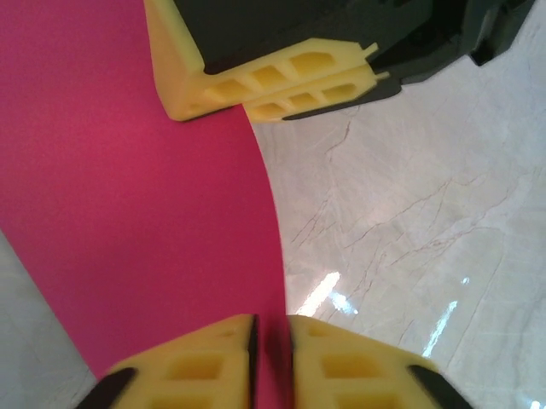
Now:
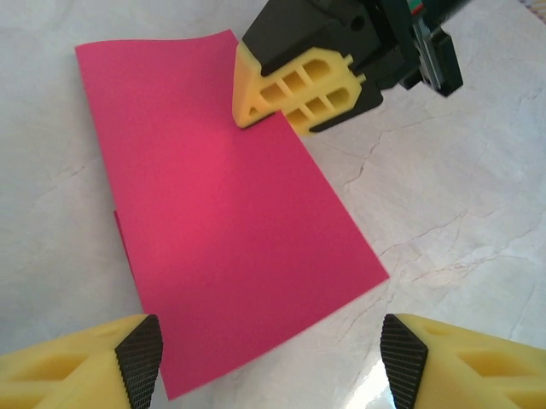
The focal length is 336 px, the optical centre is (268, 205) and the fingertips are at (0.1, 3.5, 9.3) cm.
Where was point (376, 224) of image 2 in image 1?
[359, 201]
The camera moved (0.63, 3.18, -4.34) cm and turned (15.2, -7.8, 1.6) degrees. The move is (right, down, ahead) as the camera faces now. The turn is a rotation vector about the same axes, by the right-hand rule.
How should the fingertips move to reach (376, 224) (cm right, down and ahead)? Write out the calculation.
Same point in image 1: (359, 201)
Lens distortion: small
Corrected for the turn = (359, 201) rotated by (-15.2, 7.8, -1.6) degrees = (416, 291)
Shift in y = 291 - 224 = 67 px
Pixels from centre = 291 - 205 = 86 px
Depth = (focal length * move down - pixels from centre * move ahead) / shift = (336 * 3.18 - 86 * (-4.34)) / 67 = (1068.48 - (-373.24)) / 67 = 1441.72 / 67 = 21.5 cm
Right of the camera = (x - centre x) * depth / focal length = (376 - 268) * 21.5 / 336 = 6.9 cm
Down from the camera = (y - centre y) * depth / focal length = (224 - 205) * 21.5 / 336 = 1.2 cm
From the fingertips = (right, down, depth) - fingertips = (6.9, 1.2, 21.5) - (0.1, 3.5, 9.3) = (6.8, -2.3, 12.2) cm
Would closing now pinch that exact spot? no
